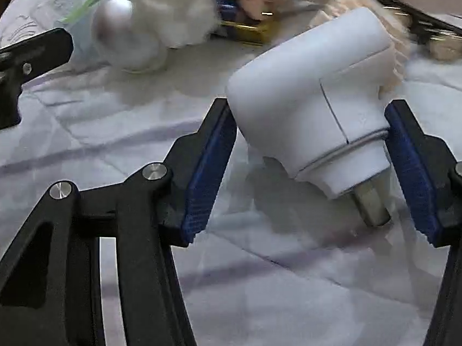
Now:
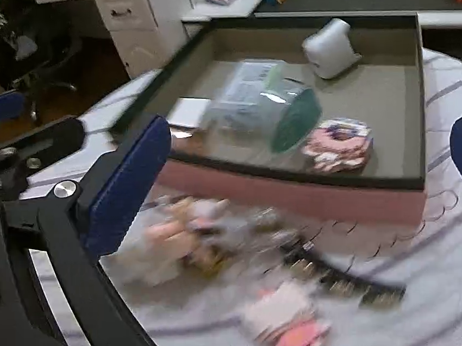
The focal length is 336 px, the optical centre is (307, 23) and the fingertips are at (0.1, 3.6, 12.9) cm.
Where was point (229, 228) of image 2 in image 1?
out of view
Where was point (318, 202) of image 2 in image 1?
out of view
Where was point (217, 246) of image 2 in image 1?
out of view
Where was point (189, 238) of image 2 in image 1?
out of view
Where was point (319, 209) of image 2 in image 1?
out of view
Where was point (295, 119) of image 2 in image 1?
out of view
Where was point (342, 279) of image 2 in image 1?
[443, 30]
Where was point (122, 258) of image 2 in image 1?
out of view
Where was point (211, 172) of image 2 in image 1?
out of view
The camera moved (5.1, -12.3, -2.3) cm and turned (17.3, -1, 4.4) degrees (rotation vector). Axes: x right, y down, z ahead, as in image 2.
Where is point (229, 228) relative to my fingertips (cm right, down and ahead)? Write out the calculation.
Same point in image 1: out of view, so can't triangulate
Depth by eye ≈ 18.3 cm
Right of the camera ≈ -5.0 cm
Down from the camera ≈ 13.3 cm
Offset = (right, down, depth) - fingertips = (-5.0, 13.3, 18.3) - (0.1, 3.6, 12.9) = (-5.1, 9.7, 5.4) cm
Between the fingers? no
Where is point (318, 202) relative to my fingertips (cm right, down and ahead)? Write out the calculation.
Same point in image 1: out of view, so can't triangulate
Depth by eye ≈ 21.3 cm
Right of the camera ≈ 0.8 cm
Down from the camera ≈ 12.6 cm
Offset = (right, down, depth) - fingertips = (0.8, 12.6, 21.3) - (0.1, 3.6, 12.9) = (0.7, 9.0, 8.4) cm
Between the fingers? no
